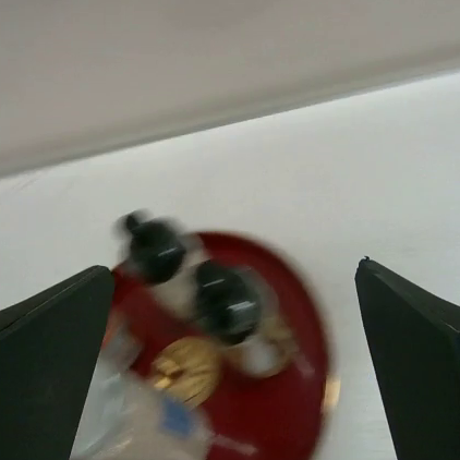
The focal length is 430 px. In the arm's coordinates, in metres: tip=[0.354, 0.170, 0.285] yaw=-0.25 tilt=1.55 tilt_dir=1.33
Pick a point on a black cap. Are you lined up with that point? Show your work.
Black cap: at (156, 249)
Where the gripper would land if it went straight down: (351, 433)
Offset right in the picture: about -0.123 m
Offset up in the picture: about 0.125 m
Picture right, in the arm's axes = (cos(yaw), sin(yaw)) = (cos(-0.25), sin(-0.25)) = (0.969, -0.247)
Picture up, in the arm's axes = (-sin(yaw), cos(yaw)) = (0.247, 0.969)
Move = offset right * picture right + offset up * picture up = -0.123 * (0.969, -0.247) + 0.125 * (0.247, 0.969) = (-0.088, 0.152) m
Target = tip + move = (0.354, 0.170) + (-0.088, 0.152) = (0.266, 0.322) m
Length of the move = sqrt((-0.088)^2 + 0.152^2) = 0.176 m
Lined up (within 0.02 m)? 0.176 >= 0.02, so no
